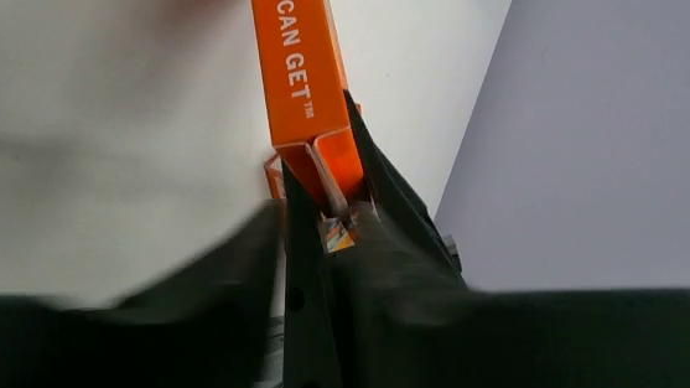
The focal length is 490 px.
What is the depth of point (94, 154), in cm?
23.3
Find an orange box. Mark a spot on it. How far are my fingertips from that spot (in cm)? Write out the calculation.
Where the fingertips would meet: pixel (317, 208), depth ≈ 14.9 cm
Orange box: pixel (304, 77), depth ≈ 15.5 cm
Ahead = object depth - fingertip depth = 15.5 - 14.9 = 0.6 cm
Right of the fingertips ≈ -0.5 cm
Down from the fingertips ≈ -4.1 cm
Straight-line distance = √(ahead² + right² + down²) = √(0.6² + (-0.5)² + (-4.1)²) = 4.2 cm
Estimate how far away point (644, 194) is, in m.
0.735
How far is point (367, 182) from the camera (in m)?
0.183
